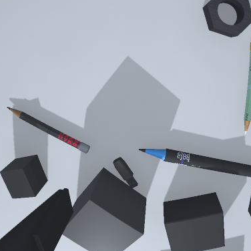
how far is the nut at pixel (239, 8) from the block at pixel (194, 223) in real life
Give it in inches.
8.4

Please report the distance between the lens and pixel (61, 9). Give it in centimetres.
20.3

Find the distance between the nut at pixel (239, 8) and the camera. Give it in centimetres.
17.0

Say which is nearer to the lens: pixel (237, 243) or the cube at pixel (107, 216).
cube at pixel (107, 216)

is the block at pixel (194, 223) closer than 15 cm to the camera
no

